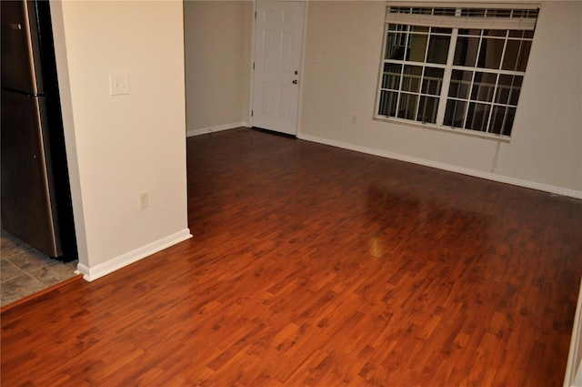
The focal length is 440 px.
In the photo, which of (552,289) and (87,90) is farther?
(552,289)

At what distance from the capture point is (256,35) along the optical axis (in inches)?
272

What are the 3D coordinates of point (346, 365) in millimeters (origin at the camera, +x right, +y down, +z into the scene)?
(284, 874, 2250)

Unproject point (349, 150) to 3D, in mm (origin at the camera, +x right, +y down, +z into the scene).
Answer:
(847, -618, 6391)

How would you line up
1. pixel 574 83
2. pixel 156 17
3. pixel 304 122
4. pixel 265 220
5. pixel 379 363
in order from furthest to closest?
pixel 304 122, pixel 574 83, pixel 265 220, pixel 156 17, pixel 379 363

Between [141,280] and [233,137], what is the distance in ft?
13.5

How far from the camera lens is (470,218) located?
166 inches

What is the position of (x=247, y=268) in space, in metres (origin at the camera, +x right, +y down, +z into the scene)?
(-0.30, 0.52, 3.10)

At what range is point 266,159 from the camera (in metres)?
5.66

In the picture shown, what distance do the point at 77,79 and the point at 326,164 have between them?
3595 millimetres

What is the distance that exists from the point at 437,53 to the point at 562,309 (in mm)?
3715

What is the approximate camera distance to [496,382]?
220 centimetres

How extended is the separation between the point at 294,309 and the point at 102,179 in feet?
4.70

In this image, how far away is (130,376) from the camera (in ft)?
6.87

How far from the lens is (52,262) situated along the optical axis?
2992 mm

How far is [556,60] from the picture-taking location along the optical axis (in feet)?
15.7

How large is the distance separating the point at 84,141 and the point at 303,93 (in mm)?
4512

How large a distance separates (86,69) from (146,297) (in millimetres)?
1375

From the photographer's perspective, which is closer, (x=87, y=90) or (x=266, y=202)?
(x=87, y=90)

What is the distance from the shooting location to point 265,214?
401 cm

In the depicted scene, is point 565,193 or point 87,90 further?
point 565,193

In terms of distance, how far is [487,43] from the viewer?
17.2 feet

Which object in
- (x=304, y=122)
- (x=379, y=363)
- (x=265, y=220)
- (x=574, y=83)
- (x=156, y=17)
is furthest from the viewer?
(x=304, y=122)
